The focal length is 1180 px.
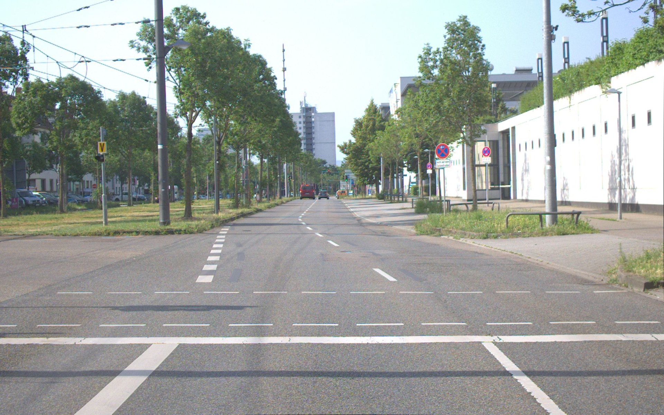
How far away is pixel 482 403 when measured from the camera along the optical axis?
8422 mm

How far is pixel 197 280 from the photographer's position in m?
19.9

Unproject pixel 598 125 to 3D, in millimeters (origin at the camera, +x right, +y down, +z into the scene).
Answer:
(12768, -3661, 56326)

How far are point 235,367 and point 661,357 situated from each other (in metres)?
3.79

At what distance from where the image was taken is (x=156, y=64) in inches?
1890

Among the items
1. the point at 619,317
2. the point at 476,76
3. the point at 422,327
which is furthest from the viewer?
the point at 476,76

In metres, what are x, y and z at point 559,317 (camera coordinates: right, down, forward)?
(2.72, 1.35, 14.06)

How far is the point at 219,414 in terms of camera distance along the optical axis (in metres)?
8.04

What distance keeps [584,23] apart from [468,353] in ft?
33.2

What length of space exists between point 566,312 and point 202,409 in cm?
748

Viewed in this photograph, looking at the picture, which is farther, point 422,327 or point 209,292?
point 209,292

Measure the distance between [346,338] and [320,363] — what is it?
1.77 m

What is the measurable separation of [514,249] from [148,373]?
66.3 feet

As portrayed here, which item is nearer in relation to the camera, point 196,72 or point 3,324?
point 3,324

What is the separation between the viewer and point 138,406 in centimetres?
832

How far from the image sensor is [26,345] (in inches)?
453

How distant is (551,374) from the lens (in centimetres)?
976

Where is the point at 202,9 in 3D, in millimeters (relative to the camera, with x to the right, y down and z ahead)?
(-5384, -8107, 49921)

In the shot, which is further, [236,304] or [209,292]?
[209,292]

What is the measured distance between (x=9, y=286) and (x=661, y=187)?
107 feet

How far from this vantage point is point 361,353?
36.2ft

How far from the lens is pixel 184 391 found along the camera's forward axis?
8946 millimetres

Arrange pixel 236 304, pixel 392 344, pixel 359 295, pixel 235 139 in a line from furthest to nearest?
pixel 235 139, pixel 359 295, pixel 236 304, pixel 392 344
